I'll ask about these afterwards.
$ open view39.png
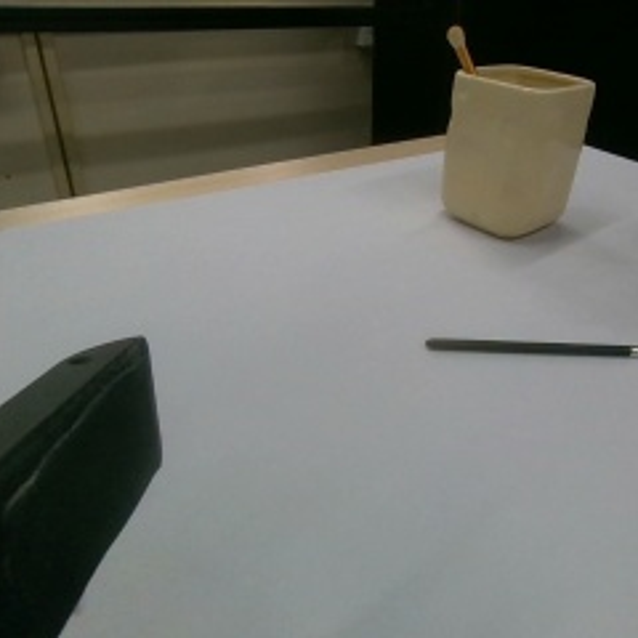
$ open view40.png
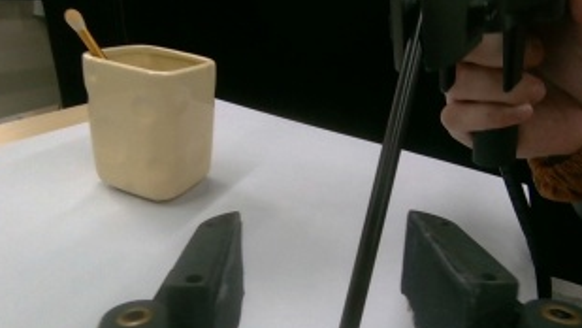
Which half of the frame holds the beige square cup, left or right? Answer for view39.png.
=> right
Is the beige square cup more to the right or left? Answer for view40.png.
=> left
